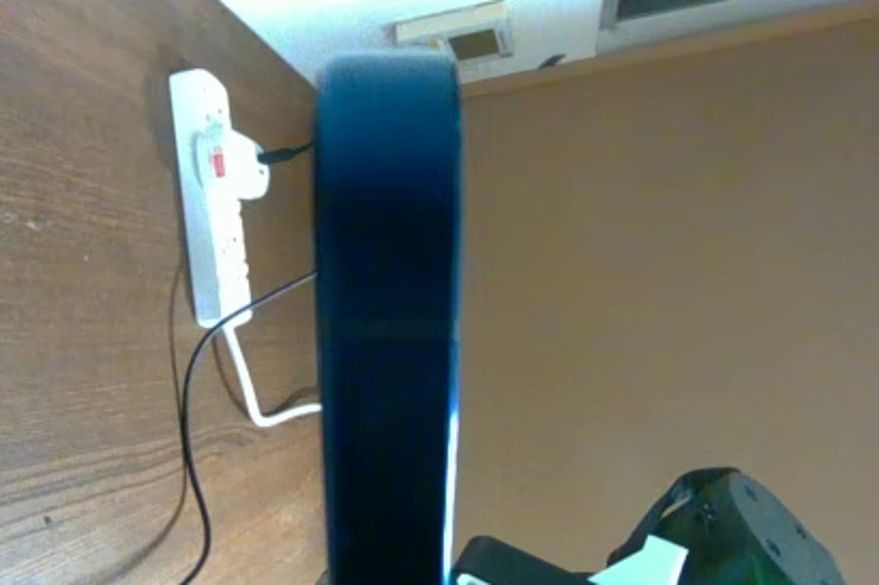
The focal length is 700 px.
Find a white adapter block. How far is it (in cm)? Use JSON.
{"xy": [224, 172], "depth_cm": 53.3}
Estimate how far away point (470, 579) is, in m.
0.179
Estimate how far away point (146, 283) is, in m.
0.499
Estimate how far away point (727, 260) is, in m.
0.887
